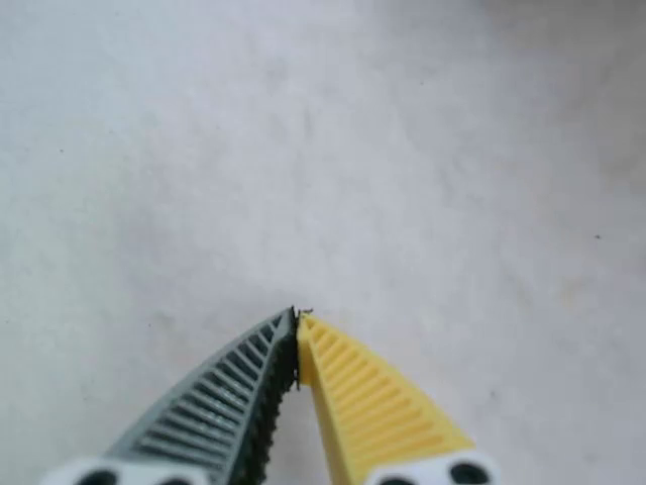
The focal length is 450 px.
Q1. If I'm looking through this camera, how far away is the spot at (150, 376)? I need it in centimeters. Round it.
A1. 17 cm

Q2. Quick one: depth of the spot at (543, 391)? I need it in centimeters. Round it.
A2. 13 cm

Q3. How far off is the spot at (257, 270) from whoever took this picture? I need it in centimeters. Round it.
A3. 17 cm

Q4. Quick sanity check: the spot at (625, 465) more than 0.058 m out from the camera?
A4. yes

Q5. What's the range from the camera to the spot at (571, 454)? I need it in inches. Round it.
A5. 5 in

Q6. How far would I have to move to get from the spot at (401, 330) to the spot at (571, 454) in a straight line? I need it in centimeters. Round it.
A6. 6 cm

